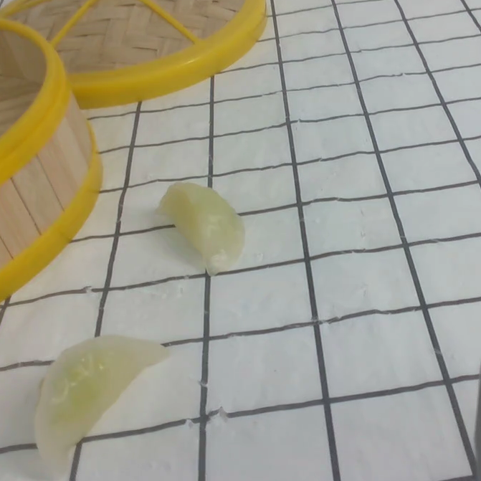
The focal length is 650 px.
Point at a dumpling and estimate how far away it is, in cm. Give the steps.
Location: (90, 373)
Edge pixels: (54, 362), (107, 408)
Size in the image = sqrt((107 - 54)^2 + (408 - 362)^2) = 70 px
Physical size: about 2.7 cm
Depth = focal length * physical size / size in the image = 650 * 2.7 / 70 = 25.1 cm
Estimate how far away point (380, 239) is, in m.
0.315
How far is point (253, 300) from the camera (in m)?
0.296
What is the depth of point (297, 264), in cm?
30.9
